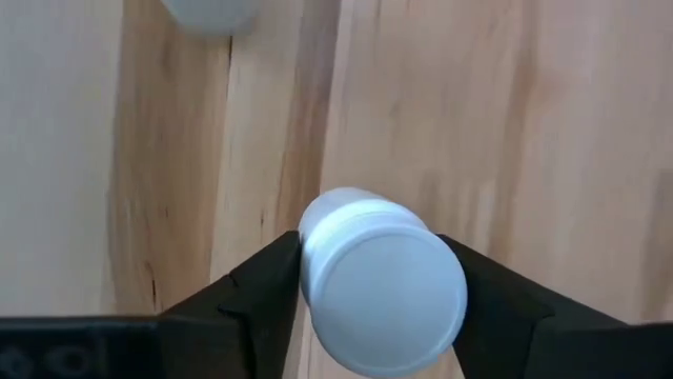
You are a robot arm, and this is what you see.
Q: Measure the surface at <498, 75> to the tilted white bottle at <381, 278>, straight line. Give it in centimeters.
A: 13.9
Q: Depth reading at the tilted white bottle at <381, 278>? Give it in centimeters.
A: 7.5
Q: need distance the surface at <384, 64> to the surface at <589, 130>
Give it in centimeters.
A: 11.7
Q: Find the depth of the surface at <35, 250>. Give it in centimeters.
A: 14.2
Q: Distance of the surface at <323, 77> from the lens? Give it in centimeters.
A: 15.4
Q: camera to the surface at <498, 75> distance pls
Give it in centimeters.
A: 16.8
